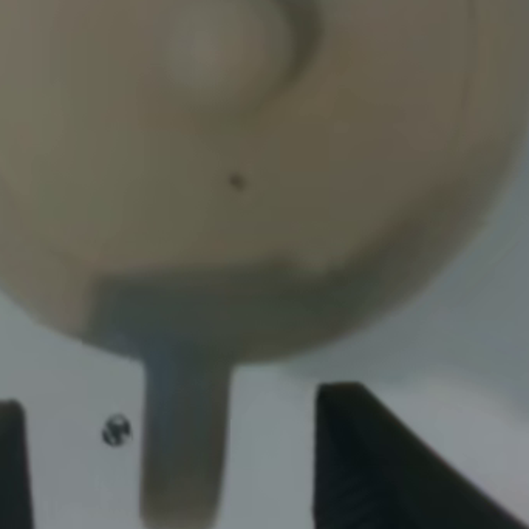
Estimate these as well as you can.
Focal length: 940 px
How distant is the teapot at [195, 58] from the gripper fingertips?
~77 millimetres.
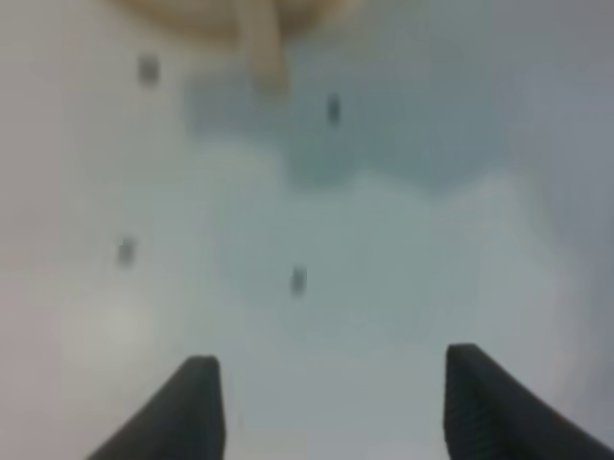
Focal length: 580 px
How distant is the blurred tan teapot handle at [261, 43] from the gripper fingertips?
~137 millimetres.
